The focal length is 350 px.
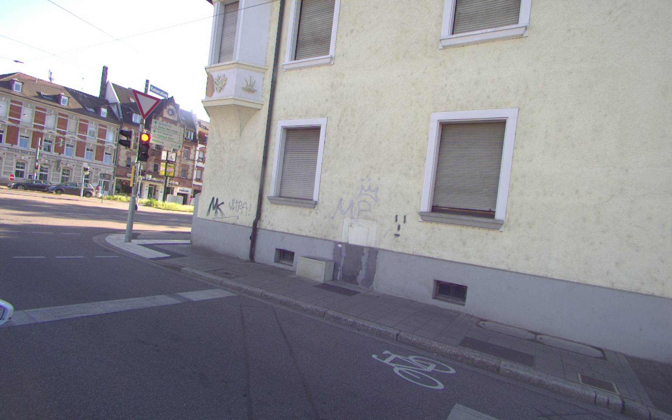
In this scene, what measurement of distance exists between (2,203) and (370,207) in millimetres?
19393

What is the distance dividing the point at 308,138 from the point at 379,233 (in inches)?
120

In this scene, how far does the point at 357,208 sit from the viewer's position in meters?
7.58

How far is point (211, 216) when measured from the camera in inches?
396

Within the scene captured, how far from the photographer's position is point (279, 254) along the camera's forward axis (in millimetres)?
8742

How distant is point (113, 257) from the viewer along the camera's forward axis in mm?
7913

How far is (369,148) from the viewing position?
24.6 ft

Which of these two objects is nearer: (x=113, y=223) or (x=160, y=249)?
(x=160, y=249)

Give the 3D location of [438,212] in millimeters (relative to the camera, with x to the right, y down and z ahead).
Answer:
(1995, -127, 6838)

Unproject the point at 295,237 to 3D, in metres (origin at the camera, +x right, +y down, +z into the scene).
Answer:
(-1.01, 0.43, 8.36)

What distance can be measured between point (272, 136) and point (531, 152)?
19.6 ft

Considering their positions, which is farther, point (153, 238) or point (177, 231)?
point (177, 231)

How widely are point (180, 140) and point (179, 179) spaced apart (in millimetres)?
58346

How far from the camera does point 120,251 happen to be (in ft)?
28.9

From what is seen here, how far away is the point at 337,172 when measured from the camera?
26.0 ft

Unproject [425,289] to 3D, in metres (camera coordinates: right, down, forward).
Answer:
(1.70, 1.29, 6.64)

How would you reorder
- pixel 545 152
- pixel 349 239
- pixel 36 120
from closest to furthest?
pixel 545 152 → pixel 349 239 → pixel 36 120

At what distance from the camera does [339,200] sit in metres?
7.86

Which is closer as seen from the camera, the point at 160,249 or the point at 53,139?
the point at 160,249

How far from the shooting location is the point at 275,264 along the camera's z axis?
861 centimetres

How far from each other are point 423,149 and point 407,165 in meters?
0.42

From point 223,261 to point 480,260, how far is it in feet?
19.6

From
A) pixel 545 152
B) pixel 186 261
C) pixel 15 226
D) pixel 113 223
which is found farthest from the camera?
pixel 113 223
